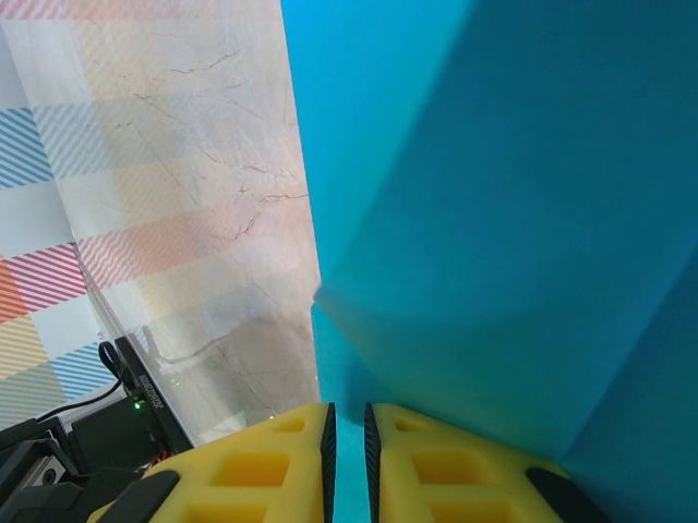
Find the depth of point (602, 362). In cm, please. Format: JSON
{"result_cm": 5.2}
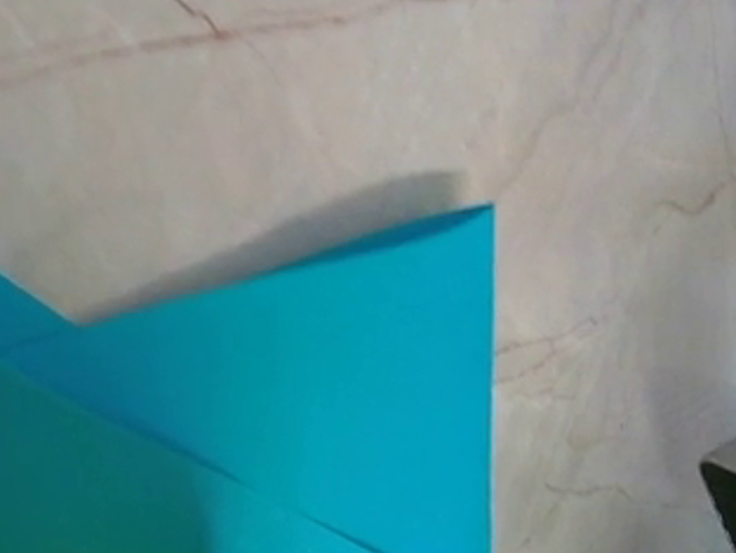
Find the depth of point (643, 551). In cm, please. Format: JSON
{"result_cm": 18.6}
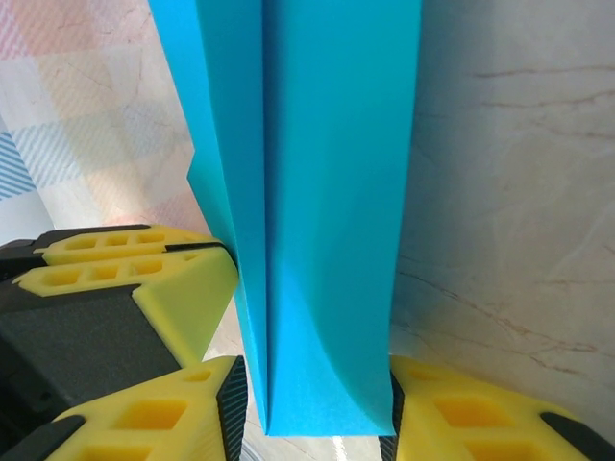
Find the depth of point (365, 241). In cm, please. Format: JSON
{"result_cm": 7.8}
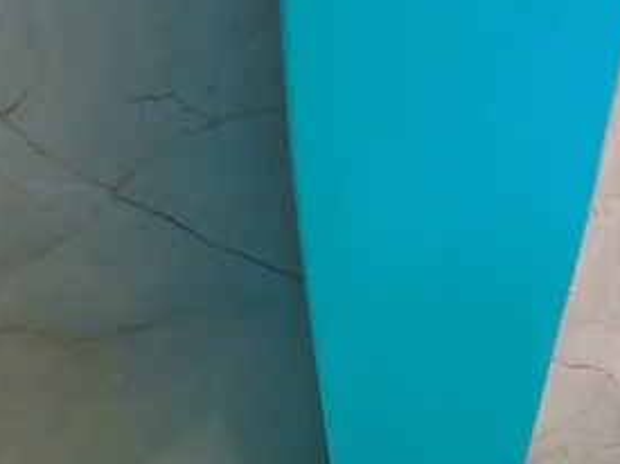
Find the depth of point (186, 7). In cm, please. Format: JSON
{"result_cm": 9.9}
